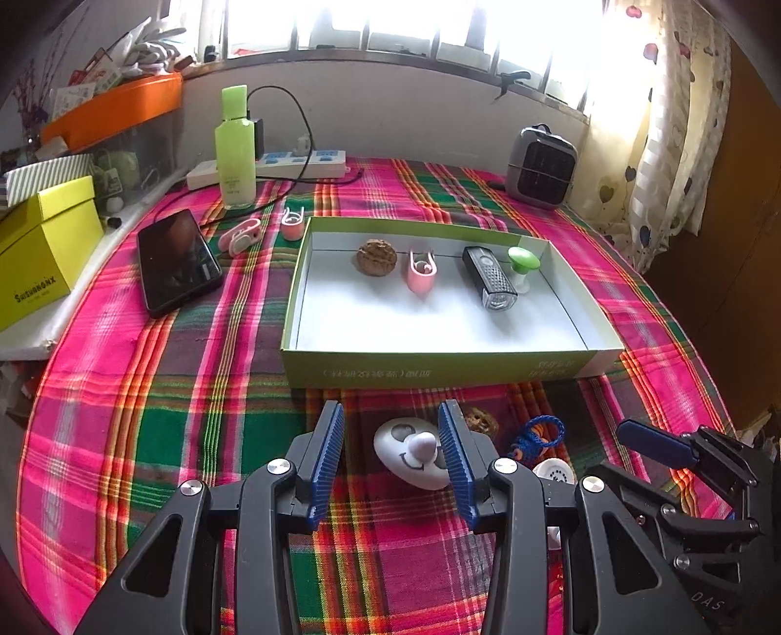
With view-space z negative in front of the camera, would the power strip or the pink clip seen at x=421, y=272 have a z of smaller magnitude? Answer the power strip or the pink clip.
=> The pink clip
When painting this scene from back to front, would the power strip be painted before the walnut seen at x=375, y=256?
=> Yes
